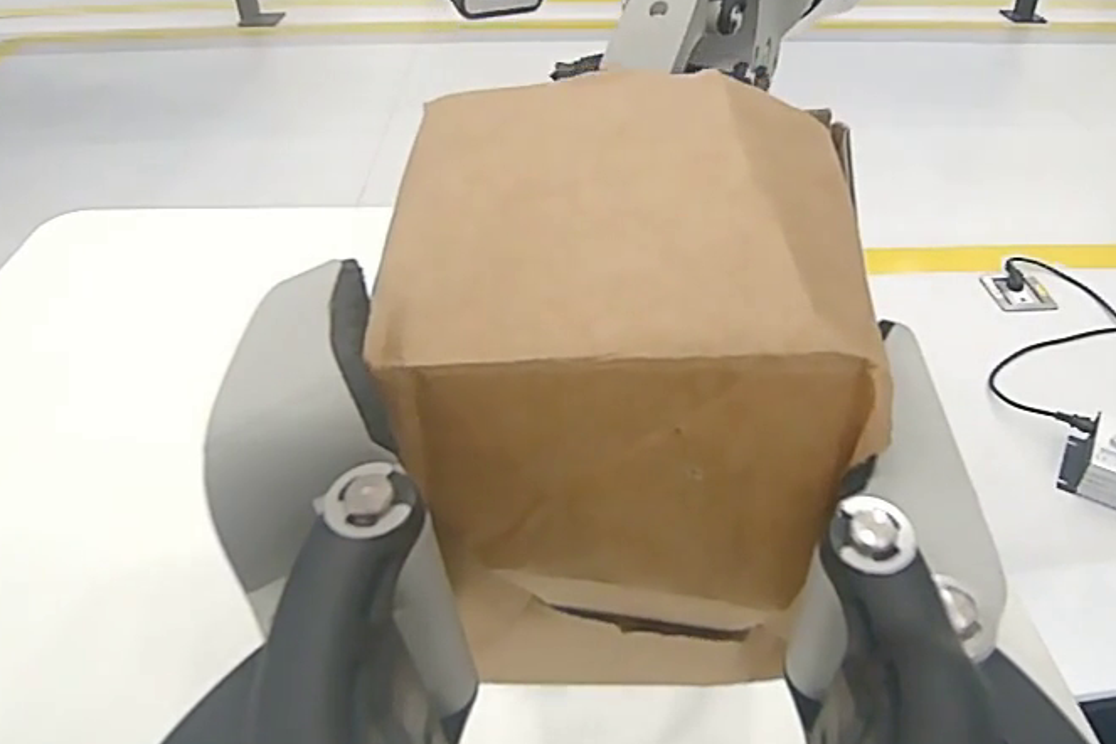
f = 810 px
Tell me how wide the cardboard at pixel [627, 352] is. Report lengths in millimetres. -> 62 mm
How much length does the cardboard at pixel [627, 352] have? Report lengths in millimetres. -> 99 mm
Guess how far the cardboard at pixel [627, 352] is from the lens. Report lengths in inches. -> 3.8 in
